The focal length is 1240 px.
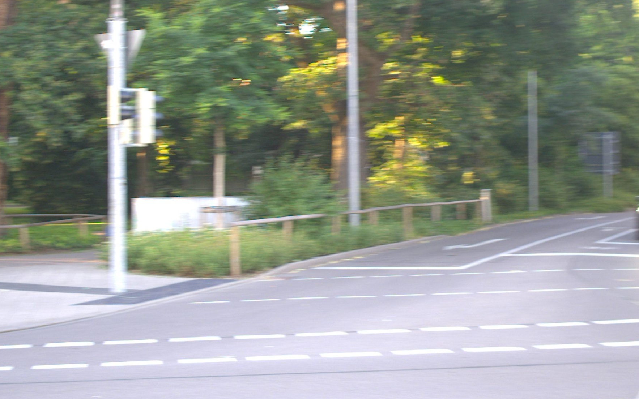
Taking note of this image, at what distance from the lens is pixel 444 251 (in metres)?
28.8

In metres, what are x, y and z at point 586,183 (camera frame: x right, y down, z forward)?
(12.68, -0.77, 58.89)

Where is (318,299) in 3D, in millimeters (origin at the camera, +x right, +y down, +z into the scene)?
(-21, 1465, 18193)

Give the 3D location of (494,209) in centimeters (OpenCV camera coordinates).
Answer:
(568, 32, 4027)

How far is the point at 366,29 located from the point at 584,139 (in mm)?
34071

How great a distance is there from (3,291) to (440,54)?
784 inches

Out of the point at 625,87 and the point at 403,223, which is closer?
the point at 403,223

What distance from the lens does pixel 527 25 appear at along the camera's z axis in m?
37.4

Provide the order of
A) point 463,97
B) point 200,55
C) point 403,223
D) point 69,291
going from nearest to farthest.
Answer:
point 69,291 → point 200,55 → point 403,223 → point 463,97

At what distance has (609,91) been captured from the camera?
57.1 metres

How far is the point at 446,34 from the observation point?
36.8 meters

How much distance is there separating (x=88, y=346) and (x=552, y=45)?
90.4 ft

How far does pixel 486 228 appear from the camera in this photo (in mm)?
37279

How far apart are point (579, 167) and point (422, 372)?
5205 cm

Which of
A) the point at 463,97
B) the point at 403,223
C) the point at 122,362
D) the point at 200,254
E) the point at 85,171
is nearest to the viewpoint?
the point at 122,362

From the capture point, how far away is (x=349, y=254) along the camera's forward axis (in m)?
26.3

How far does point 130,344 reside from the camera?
13646mm

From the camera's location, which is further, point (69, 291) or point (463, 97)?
point (463, 97)

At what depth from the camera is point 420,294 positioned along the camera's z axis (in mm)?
18584

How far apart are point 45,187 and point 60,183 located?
76cm

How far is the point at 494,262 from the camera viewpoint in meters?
24.6

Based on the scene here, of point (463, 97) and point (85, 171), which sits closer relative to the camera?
point (463, 97)

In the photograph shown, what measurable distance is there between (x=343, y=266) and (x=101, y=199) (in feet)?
122
